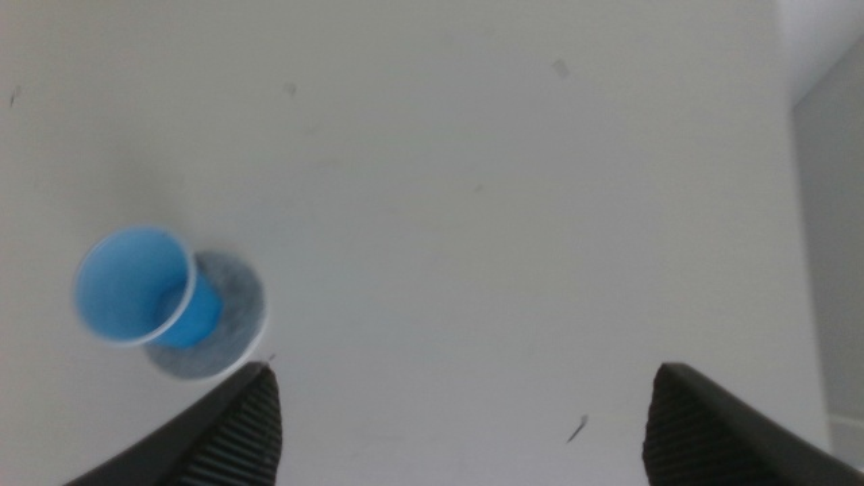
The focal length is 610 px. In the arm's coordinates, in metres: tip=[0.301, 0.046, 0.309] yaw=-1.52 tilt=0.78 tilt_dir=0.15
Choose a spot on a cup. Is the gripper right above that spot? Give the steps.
Cup: at (135, 286)
Where the gripper would land: (487, 484)
Gap right in the image ~ -0.229 m
Gap up in the image ~ 0.119 m
Image right, in the arm's axes = (cos(yaw), sin(yaw)) = (cos(-1.52), sin(-1.52)) = (0.051, -0.999)
Image up, in the arm's axes = (-sin(yaw), cos(yaw)) = (0.999, 0.051)
Move = gap right * image right + gap up * image up = -0.229 * (0.051, -0.999) + 0.119 * (0.999, 0.051) = (0.107, 0.235) m
Goal = tip + move = (0.301, 0.046) + (0.107, 0.235) = (0.408, 0.281) m
Length of the move = sqrt(0.107**2 + 0.235**2) = 0.258 m
Lined up (within 0.02 m)? 0.258 >= 0.02, so no
